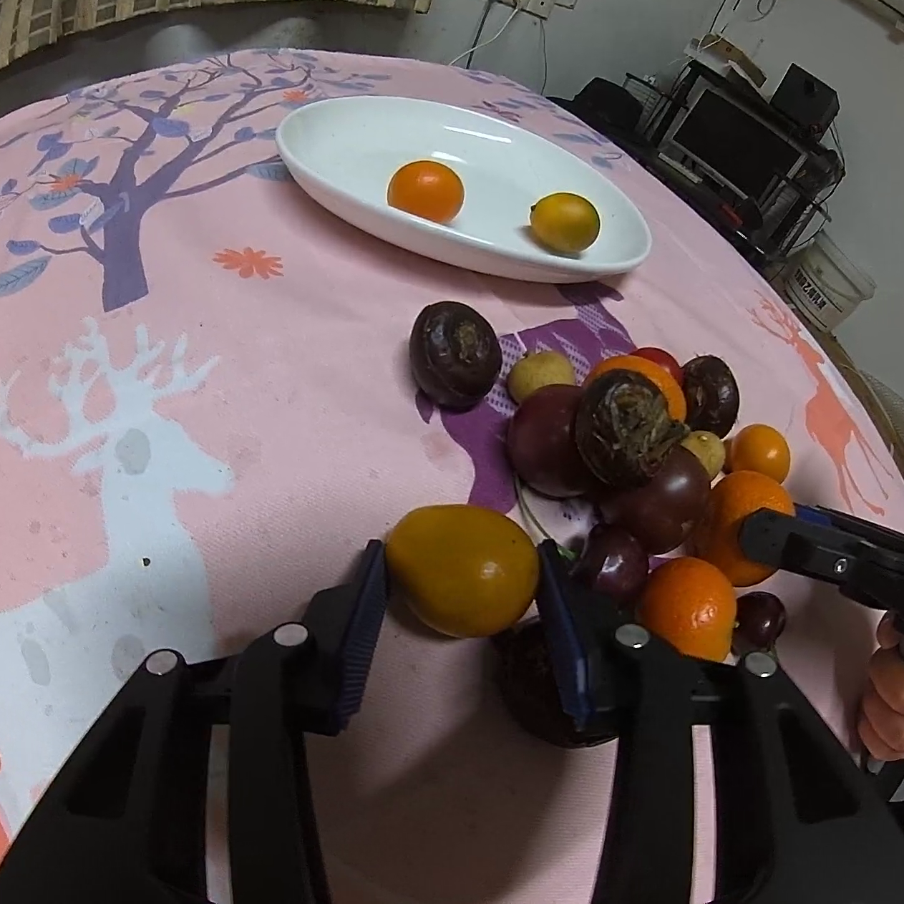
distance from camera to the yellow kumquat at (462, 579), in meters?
around 0.100 meters
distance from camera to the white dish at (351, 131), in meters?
around 0.261 meters
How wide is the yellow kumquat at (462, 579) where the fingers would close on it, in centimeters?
around 3.8 centimeters
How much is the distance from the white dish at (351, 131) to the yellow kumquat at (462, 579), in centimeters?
around 32.0 centimeters
